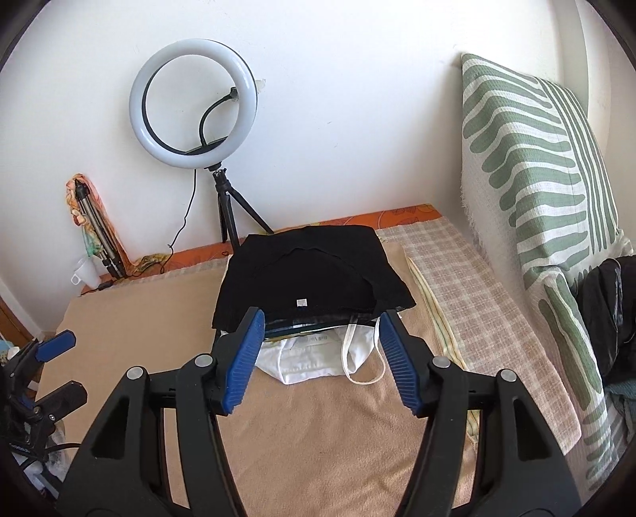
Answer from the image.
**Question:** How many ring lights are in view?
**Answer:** Just one

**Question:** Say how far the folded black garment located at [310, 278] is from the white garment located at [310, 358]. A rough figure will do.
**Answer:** 11 cm

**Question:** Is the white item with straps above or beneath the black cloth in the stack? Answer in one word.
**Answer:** Beneath

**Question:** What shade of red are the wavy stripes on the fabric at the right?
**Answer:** The wavy stripes on that fabric are green, not red.

